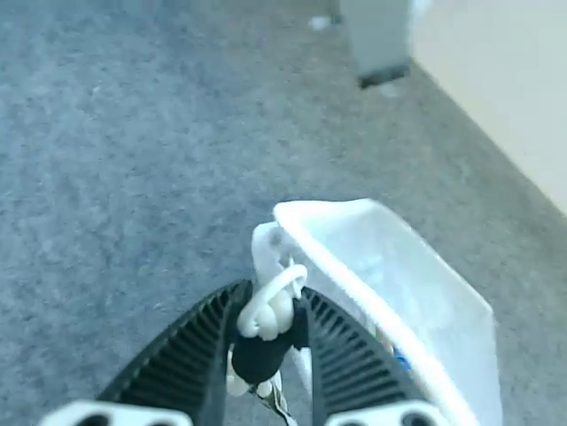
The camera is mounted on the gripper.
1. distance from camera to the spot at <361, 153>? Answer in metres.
It's roughly 0.373 metres from the lens.
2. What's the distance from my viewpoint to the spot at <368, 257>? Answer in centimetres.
Roughly 28.3 centimetres.
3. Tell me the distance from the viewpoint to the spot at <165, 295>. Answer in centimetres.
It's about 23.5 centimetres away.
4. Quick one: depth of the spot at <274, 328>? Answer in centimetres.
The depth is 11.5 centimetres.
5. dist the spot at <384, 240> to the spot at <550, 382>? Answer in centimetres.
Just about 16.9 centimetres.
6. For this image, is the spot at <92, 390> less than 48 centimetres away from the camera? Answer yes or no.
yes
